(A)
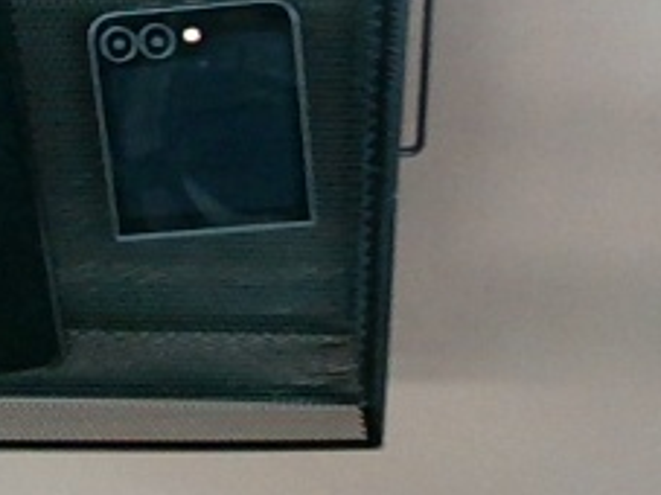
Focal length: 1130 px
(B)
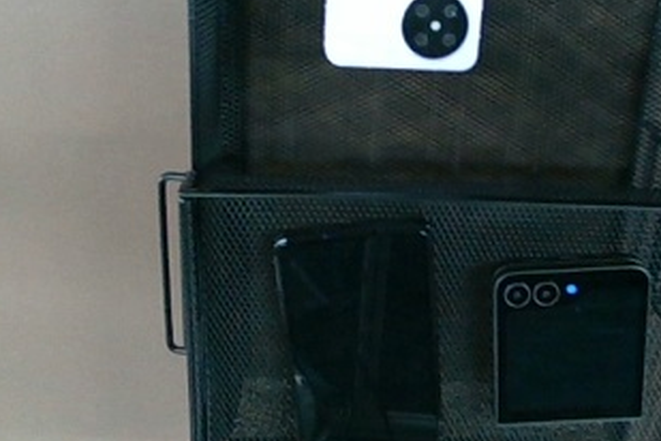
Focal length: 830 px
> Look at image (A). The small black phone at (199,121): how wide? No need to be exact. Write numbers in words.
Seven centimetres
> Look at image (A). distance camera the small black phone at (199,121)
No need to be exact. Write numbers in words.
Thirty-nine centimetres
